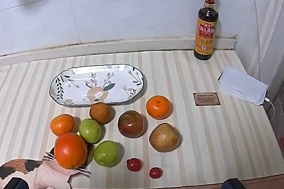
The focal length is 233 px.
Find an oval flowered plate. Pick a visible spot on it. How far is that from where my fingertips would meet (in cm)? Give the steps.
Where the fingertips would meet: at (126, 178), depth ≈ 12.9 cm
Oval flowered plate: at (60, 88), depth ≈ 69.3 cm
Ahead = object depth − fingertip depth = 69.3 − 12.9 = 56.4 cm
Right of the fingertips ≈ -19.5 cm
Down from the fingertips ≈ -11.7 cm
Total distance = √(ahead² + right² + down²) = √(56.4² + (-19.5)² + (-11.7)²) = 60.8 cm
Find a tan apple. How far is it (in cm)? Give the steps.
Pixel: (164, 137)
Opposite edges: (154, 128), (175, 149)
Apparent size = √((175 − 154)² + (149 − 128)²) = 30 px
Physical size ≈ 6.9 cm
Depth = focal length × physical size / apparent size = 233 × 6.9 / 30 = 53.6 cm
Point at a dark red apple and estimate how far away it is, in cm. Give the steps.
Pixel: (131, 124)
Opposite edges: (117, 122), (147, 126)
Apparent size = √((147 − 117)² + (126 − 122)²) = 30 px
Physical size ≈ 7.1 cm
Depth = focal length × physical size / apparent size = 233 × 7.1 / 30 = 55.1 cm
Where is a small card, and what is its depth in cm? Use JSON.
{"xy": [206, 99], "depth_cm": 63.5}
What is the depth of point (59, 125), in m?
0.560
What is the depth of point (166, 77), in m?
0.698
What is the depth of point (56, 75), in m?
0.744
